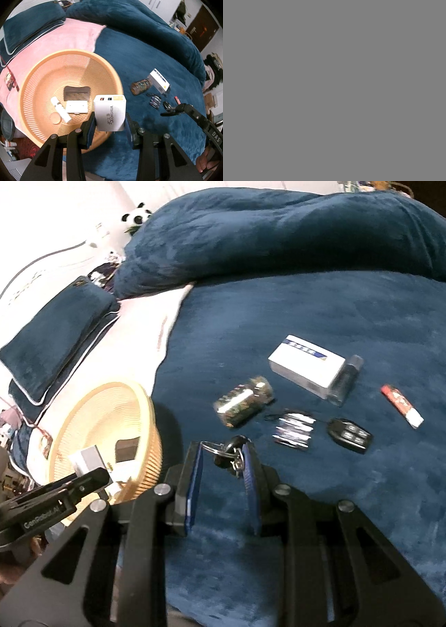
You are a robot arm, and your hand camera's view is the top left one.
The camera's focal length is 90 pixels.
Tell me how wide the white plastic charger block at <110, 114> is.
Approx. 3.8 cm.
Which is nearer to the camera, would you say: the white plastic charger block at <110, 114> or the round peach slatted basket at <42, 78>?
The white plastic charger block.
